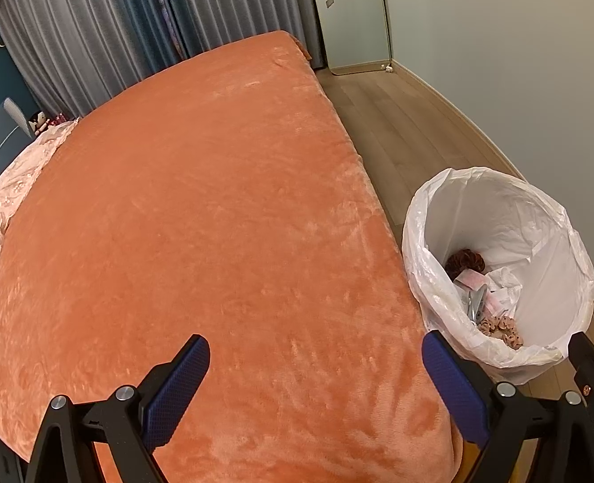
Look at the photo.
1. Give a pixel on the orange bed cover, and its distance along the optical axis in cm.
206,215, 39 cm
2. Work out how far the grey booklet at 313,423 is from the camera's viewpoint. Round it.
I can't spot any grey booklet.
3. Which of these is closer to the viewer: the point at 229,143 or the point at 427,77?
Of the point at 229,143 and the point at 427,77, the shallower in depth is the point at 229,143.
4. Report the depth value at the point at 345,480. Round it.
The point at 345,480 appears at a camera distance of 17 cm.
